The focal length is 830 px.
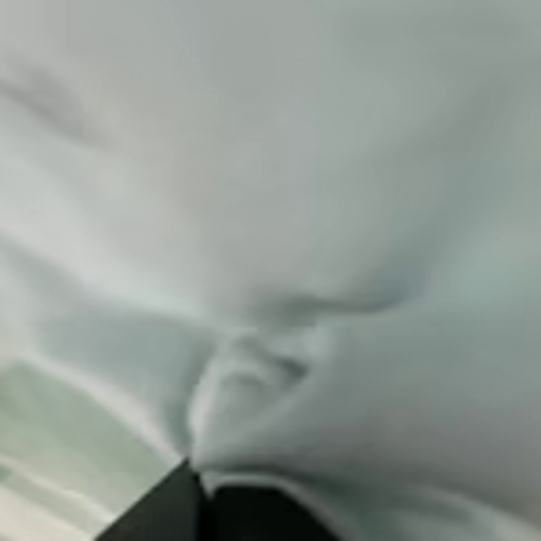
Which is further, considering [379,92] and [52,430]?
[52,430]

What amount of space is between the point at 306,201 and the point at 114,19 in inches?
2.48

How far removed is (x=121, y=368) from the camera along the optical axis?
27.1 cm

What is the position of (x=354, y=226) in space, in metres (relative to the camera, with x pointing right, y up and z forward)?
(0.019, 0.010, 0.195)

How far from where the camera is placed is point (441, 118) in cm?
17.1

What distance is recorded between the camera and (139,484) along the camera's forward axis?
29.7 centimetres

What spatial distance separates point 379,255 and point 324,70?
4.4 centimetres

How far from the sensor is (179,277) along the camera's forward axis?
0.236m

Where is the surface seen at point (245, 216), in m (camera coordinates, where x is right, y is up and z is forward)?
(-0.006, 0.014, 0.210)

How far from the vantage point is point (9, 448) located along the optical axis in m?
0.343

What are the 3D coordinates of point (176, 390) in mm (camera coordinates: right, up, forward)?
(-30, -38, 260)

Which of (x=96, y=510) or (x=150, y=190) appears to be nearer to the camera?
(x=150, y=190)

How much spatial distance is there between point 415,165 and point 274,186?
0.037 metres

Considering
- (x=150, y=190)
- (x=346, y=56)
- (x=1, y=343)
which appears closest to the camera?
(x=346, y=56)

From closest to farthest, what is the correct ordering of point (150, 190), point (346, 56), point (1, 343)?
point (346, 56), point (150, 190), point (1, 343)

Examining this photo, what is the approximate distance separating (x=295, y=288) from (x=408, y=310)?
0.099ft

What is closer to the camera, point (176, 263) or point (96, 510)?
point (176, 263)

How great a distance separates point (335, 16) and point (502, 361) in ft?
0.273

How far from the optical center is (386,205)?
0.188m

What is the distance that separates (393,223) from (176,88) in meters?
0.061

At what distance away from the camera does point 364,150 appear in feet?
0.602

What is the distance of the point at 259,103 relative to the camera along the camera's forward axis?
190mm

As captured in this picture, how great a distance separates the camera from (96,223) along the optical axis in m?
0.245
